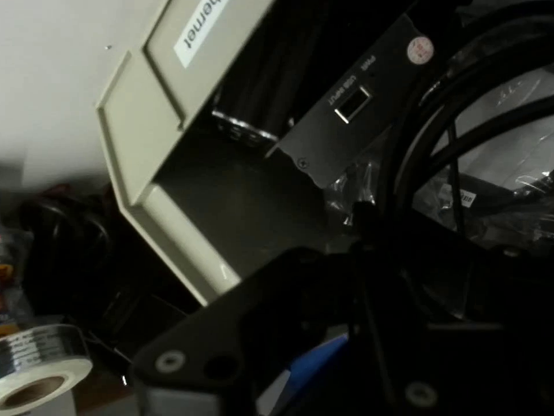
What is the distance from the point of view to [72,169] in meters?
0.292

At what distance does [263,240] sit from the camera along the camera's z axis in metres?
0.205

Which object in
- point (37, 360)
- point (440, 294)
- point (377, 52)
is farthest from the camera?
point (37, 360)

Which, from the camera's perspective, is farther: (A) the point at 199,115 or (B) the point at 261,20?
(A) the point at 199,115

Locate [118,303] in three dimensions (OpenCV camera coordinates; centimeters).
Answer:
(-12.0, 7.2, 33.4)

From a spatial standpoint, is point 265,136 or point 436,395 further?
point 265,136

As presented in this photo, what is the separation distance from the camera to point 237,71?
17.3 cm

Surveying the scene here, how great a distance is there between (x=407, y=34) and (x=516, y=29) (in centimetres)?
5.0

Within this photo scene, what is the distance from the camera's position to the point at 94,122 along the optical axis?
0.887 feet

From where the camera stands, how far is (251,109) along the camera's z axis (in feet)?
0.579

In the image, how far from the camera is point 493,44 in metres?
0.178

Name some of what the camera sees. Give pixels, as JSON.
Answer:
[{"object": "likely black cable", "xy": [553, 104]}]

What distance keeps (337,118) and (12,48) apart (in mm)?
158

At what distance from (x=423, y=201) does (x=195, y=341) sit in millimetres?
173

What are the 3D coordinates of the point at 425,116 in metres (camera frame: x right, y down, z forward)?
(0.056, -0.035, 0.156)

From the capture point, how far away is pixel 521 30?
6.94 inches

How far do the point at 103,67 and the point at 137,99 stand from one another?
0.066 metres

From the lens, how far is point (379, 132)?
0.184 metres
